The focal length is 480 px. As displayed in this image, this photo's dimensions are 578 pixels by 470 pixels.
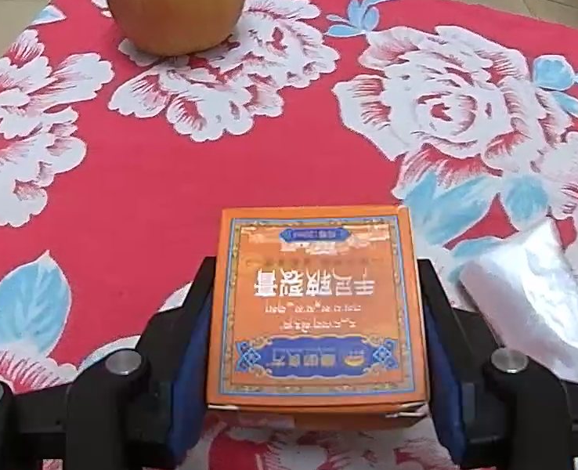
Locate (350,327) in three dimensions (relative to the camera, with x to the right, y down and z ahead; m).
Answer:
(0.012, 0.019, 0.097)

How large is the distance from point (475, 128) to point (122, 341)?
0.593 ft

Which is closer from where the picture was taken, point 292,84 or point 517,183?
point 517,183

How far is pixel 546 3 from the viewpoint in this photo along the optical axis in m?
1.48

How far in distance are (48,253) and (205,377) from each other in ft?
0.31

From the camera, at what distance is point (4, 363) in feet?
0.44

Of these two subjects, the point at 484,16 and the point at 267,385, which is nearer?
the point at 267,385

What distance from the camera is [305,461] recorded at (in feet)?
0.43

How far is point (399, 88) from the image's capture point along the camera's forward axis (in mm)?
228

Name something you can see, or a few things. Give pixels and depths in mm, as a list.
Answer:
- tabletop (142, 178): 183 mm
- orange box (318, 307): 99 mm

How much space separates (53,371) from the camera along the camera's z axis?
136mm

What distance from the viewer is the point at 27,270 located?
15.4cm

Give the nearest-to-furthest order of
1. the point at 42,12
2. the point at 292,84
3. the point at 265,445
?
the point at 265,445 < the point at 292,84 < the point at 42,12

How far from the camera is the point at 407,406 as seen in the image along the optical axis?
91mm

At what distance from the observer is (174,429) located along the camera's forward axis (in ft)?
0.25

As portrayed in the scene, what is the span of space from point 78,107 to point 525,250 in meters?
0.19

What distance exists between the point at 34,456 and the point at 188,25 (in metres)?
0.19

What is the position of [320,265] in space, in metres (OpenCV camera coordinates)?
(0.007, 0.007, 0.103)
